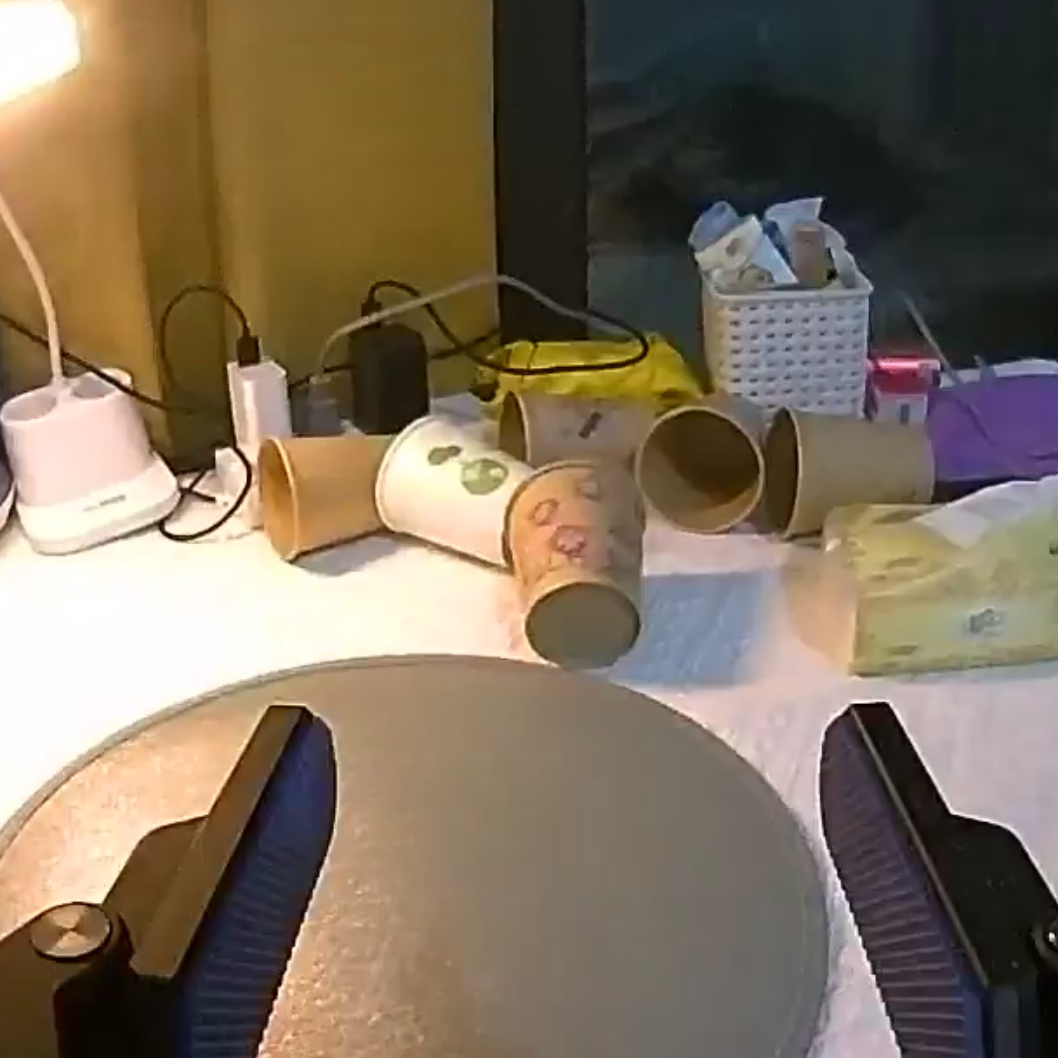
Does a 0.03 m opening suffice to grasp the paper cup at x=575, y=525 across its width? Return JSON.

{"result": false}

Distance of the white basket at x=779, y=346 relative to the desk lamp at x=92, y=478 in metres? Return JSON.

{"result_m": 0.434}

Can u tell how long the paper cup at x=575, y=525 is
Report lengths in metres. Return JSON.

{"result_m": 0.101}

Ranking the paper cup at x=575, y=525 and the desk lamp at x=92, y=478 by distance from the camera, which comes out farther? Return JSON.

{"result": "desk lamp"}

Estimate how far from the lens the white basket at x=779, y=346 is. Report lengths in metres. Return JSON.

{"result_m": 0.647}

